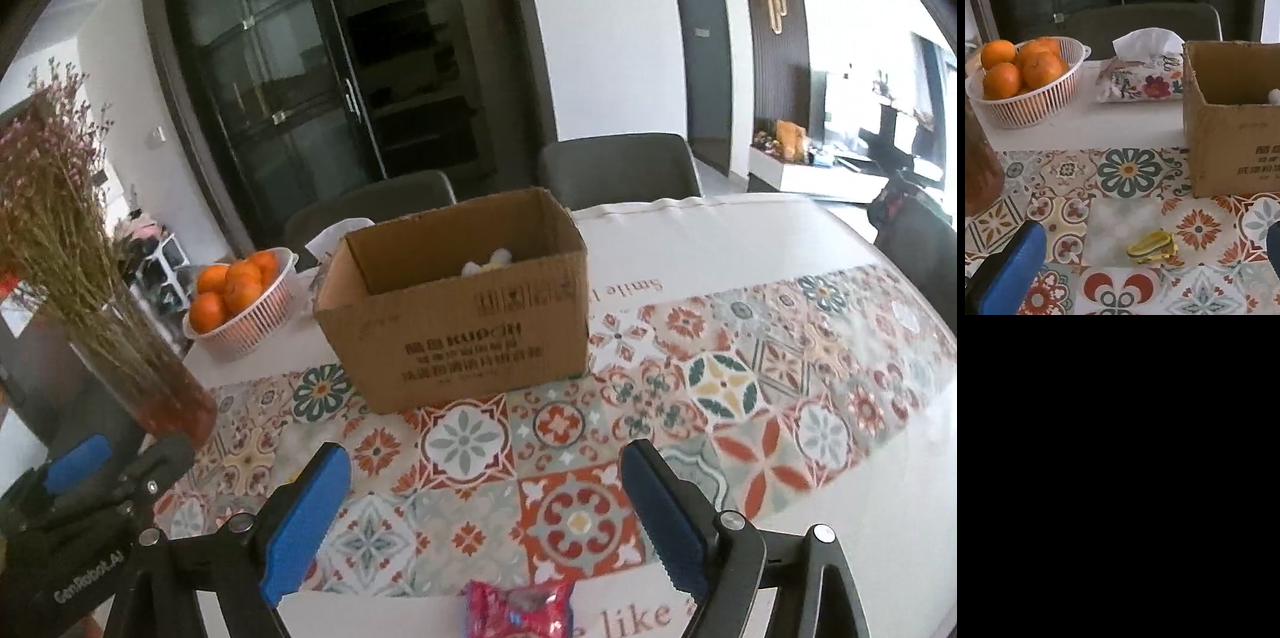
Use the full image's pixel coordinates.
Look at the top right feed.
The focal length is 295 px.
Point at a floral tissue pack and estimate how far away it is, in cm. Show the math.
Pixel: (1140, 81)
Opposite edges: (1138, 29), (1141, 101)
Size in pixels = √((1141 − 1138)² + (101 − 29)²) = 72 px
Physical size ≈ 13.1 cm
Distance = focal length × physical size / size in pixels = 295 × 13.1 / 72 = 53.7 cm
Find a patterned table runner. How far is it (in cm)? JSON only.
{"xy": [1207, 301], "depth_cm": 28.2}
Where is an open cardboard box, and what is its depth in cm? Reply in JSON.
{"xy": [1274, 132], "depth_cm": 30.0}
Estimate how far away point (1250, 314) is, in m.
0.265
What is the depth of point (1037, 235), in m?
0.104
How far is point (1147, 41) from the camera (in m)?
0.516
